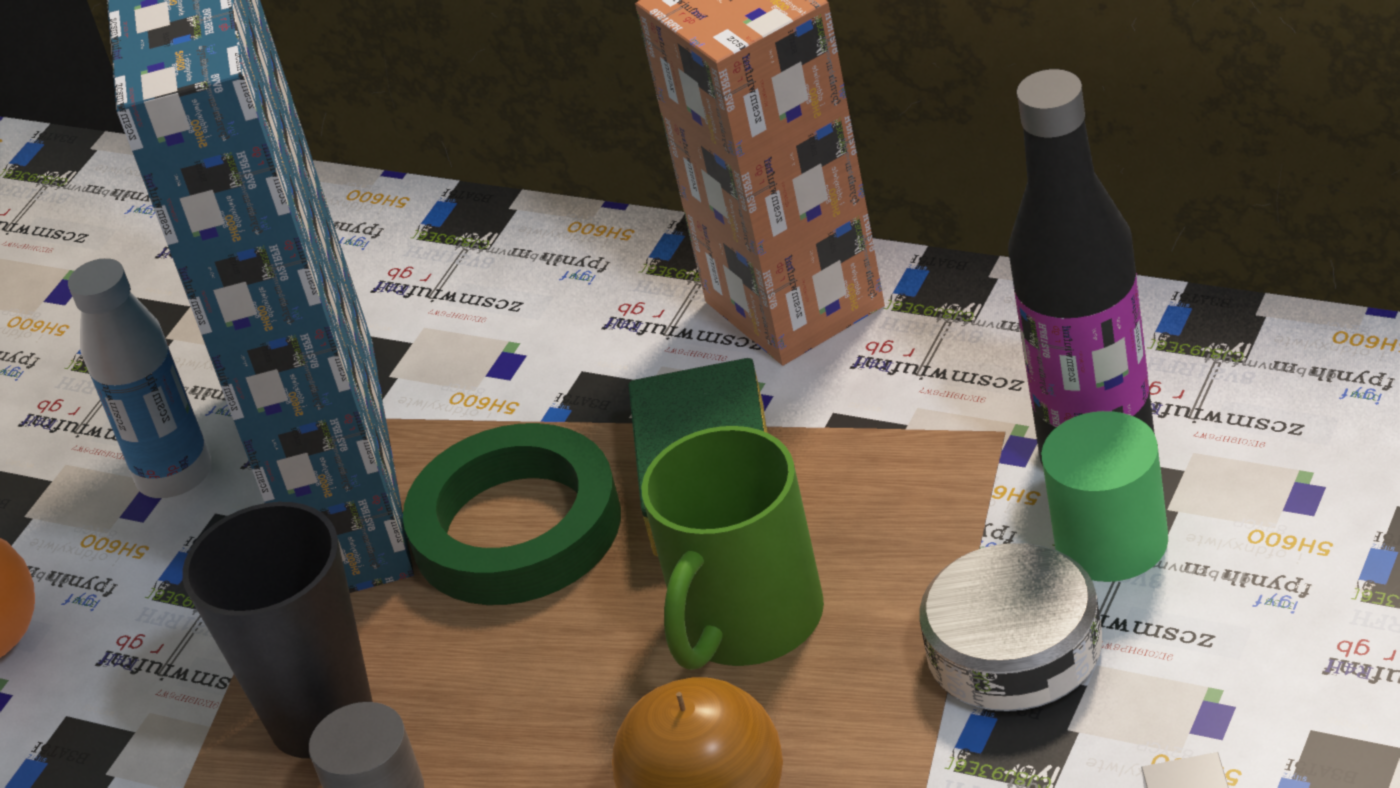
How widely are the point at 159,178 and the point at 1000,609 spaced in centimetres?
44.3

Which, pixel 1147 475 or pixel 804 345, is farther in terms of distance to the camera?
pixel 804 345

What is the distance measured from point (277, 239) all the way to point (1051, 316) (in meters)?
0.37

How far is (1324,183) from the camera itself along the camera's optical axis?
1816mm

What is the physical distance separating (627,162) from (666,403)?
1.409 feet

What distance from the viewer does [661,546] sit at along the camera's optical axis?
1513 mm

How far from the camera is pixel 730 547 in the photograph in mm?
1490

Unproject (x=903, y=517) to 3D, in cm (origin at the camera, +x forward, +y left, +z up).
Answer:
(160.1, -10.4, -6.3)

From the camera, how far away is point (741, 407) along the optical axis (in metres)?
1.63

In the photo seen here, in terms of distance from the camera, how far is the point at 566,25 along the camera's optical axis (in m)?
1.98

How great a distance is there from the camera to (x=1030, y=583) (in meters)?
1.50

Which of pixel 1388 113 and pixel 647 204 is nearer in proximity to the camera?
pixel 1388 113

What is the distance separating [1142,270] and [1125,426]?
15.95 inches

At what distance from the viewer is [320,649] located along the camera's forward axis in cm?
149.9

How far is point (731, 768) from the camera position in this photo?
141.6 centimetres

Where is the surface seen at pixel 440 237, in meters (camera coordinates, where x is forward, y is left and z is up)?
(1.850, 0.153, 0.092)

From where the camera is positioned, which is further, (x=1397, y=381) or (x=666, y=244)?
(x=666, y=244)
